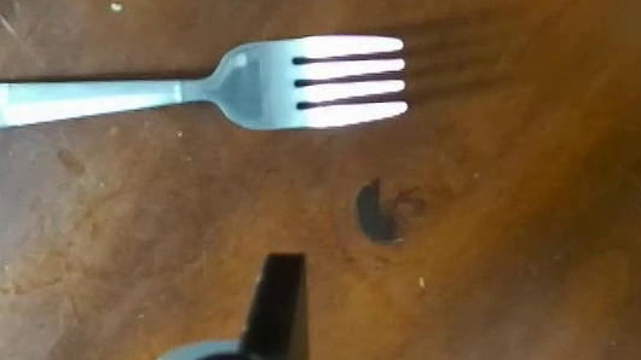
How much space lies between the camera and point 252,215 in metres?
0.288

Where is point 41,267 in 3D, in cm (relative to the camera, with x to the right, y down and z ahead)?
(-9.5, 3.0, 31.0)

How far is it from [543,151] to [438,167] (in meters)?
0.032

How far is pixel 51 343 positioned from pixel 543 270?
169mm

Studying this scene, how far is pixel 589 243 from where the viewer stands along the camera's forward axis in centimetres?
26.2

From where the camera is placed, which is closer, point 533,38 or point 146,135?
point 533,38

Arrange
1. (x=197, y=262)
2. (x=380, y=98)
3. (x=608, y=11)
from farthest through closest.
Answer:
(x=197, y=262) → (x=380, y=98) → (x=608, y=11)

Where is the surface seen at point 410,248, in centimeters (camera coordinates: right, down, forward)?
(2.8, 2.1, 27.6)

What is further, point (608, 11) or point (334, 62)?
point (334, 62)

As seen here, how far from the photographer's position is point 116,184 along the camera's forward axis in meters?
0.300

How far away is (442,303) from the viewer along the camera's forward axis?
275 millimetres

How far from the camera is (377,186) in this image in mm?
277

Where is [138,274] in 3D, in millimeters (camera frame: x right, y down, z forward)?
(-60, 32, 301)

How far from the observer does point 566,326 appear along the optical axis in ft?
0.871

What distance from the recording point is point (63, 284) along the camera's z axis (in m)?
0.309

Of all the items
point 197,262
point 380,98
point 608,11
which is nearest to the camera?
point 608,11

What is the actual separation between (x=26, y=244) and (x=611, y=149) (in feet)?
0.644

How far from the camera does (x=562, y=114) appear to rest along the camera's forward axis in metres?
0.260

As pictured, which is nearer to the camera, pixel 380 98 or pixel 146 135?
pixel 380 98

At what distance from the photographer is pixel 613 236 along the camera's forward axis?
26.0cm

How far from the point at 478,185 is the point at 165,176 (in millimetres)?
102

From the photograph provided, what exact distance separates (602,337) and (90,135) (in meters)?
0.178

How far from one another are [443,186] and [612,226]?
52mm
